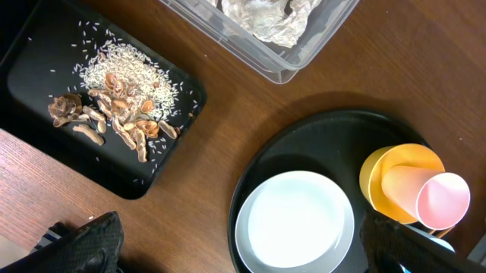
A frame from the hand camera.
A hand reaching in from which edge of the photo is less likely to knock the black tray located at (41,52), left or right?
Right
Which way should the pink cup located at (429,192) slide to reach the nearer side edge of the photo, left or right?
Right
